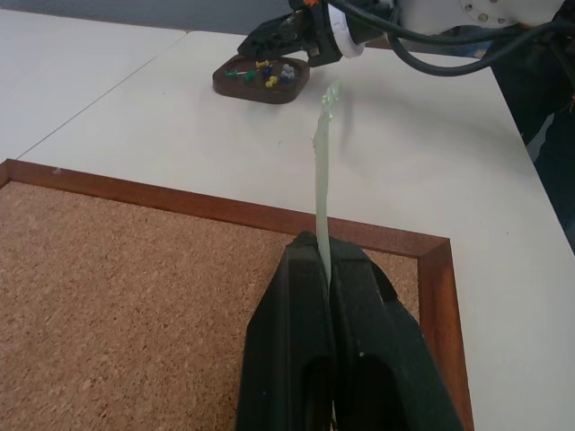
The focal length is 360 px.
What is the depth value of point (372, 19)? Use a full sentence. From where the picture was taken, point (372, 19) is about 0.250 m away.
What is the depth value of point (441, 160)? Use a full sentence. From where the picture was taken, point (441, 160) is about 0.294 m away.
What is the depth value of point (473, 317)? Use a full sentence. From where the picture was taken, point (473, 317) is about 0.183 m away.
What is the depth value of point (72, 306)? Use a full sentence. From where the picture was taken, point (72, 306) is about 0.164 m away.
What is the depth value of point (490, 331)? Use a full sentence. From where the picture was taken, point (490, 331) is about 0.177 m away.
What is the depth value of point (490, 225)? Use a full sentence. From where the picture was taken, point (490, 225) is about 0.237 m away.
